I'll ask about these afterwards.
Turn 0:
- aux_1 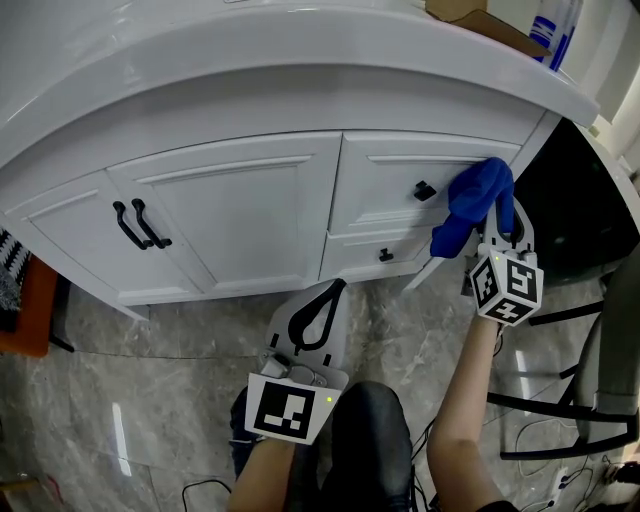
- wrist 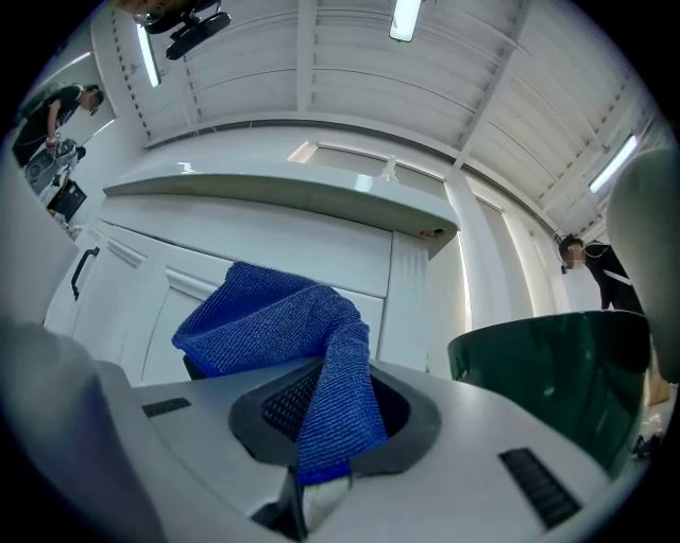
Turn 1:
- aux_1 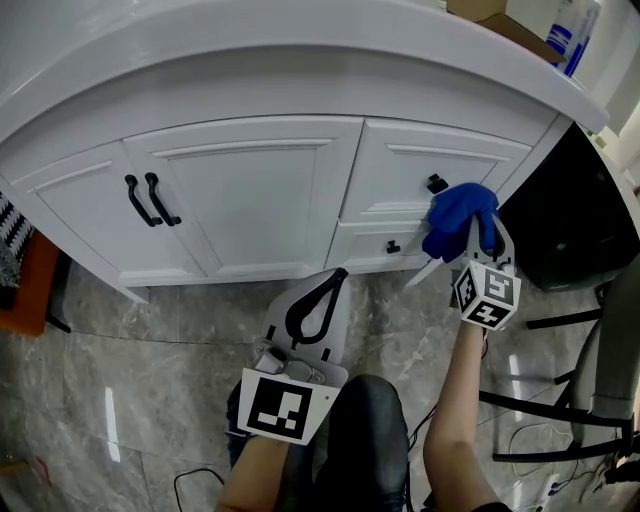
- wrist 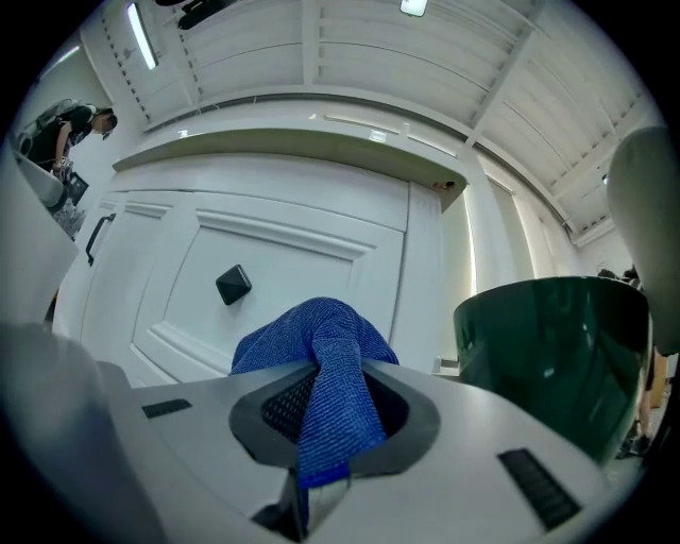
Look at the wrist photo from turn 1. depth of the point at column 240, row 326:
136 millimetres
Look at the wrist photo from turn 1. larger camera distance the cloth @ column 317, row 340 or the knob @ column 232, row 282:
The knob
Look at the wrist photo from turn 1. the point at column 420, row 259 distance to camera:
163 millimetres
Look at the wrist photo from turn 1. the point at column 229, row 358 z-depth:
124 millimetres
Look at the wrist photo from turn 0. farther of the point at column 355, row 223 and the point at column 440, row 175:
The point at column 440, row 175
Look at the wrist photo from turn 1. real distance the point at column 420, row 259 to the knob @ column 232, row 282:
189 millimetres
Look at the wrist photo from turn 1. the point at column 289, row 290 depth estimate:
148 millimetres
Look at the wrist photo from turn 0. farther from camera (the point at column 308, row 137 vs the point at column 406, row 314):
The point at column 308, row 137
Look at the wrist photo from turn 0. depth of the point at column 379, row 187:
176 millimetres
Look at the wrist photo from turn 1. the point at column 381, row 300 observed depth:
149 millimetres
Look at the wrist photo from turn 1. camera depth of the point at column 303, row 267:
156 millimetres
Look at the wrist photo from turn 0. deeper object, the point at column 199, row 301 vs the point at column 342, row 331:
The point at column 199, row 301
